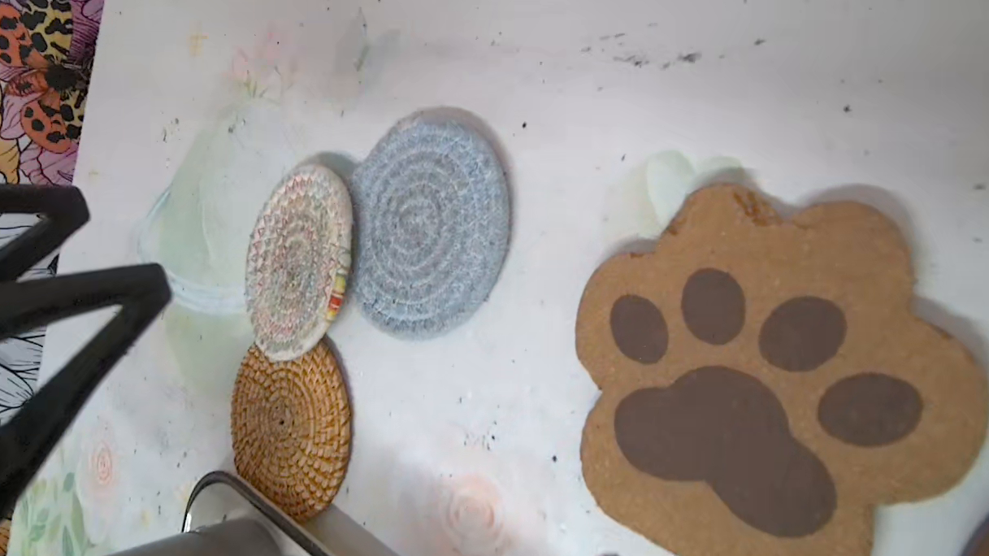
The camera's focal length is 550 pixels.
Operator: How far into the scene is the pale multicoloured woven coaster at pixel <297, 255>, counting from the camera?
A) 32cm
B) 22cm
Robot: A
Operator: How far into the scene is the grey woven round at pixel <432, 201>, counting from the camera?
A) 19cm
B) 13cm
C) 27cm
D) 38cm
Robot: C
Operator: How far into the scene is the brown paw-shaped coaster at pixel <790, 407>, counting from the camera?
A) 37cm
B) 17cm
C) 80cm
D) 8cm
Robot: B
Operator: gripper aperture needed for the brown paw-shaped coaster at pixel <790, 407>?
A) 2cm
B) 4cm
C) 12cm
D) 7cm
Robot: C
